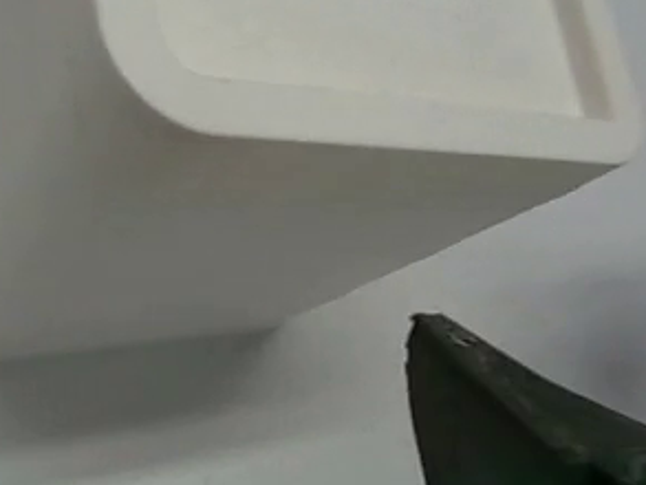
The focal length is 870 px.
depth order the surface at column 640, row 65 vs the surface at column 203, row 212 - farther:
surface at column 640, row 65
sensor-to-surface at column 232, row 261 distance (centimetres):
31.4
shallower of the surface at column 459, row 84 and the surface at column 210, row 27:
surface at column 210, row 27
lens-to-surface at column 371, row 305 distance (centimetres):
52.8
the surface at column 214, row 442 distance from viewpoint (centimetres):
45.3
